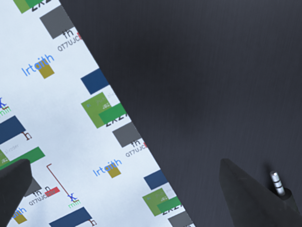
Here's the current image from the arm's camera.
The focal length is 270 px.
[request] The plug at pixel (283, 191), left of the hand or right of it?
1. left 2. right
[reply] 2
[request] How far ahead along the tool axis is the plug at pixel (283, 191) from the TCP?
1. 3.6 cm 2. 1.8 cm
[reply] 2
